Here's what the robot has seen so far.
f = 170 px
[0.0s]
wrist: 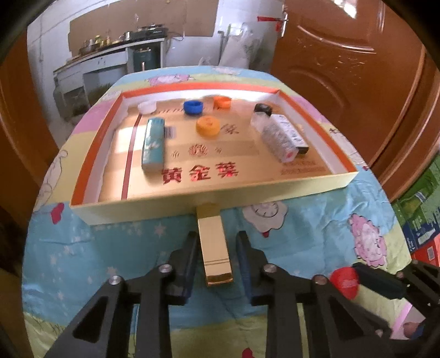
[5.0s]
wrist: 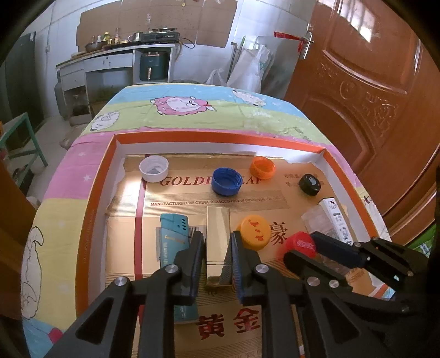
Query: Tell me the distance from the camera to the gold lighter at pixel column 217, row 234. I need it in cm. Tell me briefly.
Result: 11.8 centimeters, roughly.
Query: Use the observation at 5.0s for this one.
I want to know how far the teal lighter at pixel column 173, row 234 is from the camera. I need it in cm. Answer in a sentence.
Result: I'd say 11.7 centimeters.
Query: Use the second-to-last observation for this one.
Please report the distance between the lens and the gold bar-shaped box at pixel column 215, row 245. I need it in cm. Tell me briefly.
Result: Somewhere near 11.1 centimeters.
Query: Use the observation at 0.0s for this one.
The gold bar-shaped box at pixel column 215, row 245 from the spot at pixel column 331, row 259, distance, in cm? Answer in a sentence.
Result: They're about 11.1 centimeters apart.
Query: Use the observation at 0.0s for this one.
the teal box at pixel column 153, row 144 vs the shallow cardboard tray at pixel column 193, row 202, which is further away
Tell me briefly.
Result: The teal box, I'd say.
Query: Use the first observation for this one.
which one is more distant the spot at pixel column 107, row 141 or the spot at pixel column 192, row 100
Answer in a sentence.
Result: The spot at pixel column 192, row 100 sits farther back.
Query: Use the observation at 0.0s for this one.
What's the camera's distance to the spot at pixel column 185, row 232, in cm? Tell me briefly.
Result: 13.0 centimeters.
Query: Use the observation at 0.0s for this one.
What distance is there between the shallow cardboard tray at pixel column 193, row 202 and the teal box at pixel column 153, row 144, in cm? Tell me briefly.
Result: Straight line: 8.6 centimeters.
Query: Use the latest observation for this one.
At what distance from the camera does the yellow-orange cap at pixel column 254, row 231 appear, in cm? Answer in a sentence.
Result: Its depth is about 13.1 centimeters.
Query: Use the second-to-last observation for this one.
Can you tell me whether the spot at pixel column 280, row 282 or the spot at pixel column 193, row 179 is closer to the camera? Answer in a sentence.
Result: The spot at pixel column 280, row 282 is nearer.
